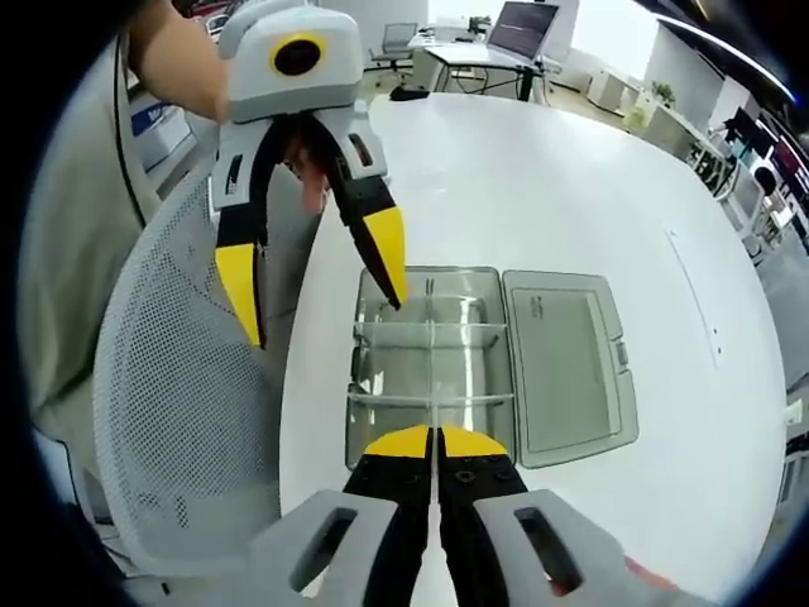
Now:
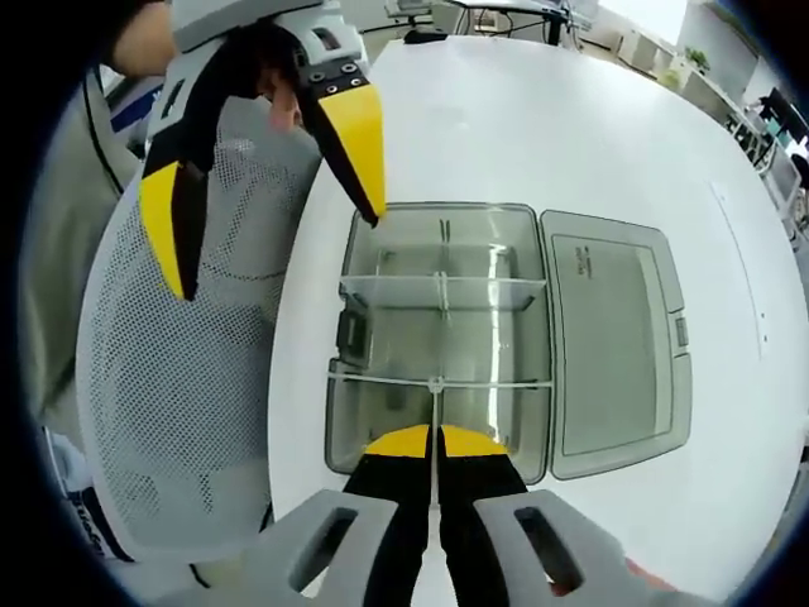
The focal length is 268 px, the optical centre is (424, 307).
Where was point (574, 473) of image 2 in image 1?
[541, 464]
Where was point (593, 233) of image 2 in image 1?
[545, 284]
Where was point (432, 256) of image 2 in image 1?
[419, 306]
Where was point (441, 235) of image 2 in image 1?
[426, 291]
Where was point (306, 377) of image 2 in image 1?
[316, 404]
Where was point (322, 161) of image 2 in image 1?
[321, 217]
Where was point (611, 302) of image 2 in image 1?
[560, 337]
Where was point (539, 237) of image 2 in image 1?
[501, 291]
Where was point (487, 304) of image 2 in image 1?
[461, 343]
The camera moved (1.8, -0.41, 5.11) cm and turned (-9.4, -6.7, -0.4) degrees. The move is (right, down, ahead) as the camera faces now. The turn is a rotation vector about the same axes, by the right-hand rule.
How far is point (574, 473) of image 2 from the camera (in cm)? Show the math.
Same point in image 1: (541, 464)
Lens distortion: too large to triangulate
Depth by eye ~ 11.0 cm
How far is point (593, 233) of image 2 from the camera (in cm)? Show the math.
Same point in image 1: (545, 284)
Lens distortion: too large to triangulate
Depth by eye ~ 15.5 cm
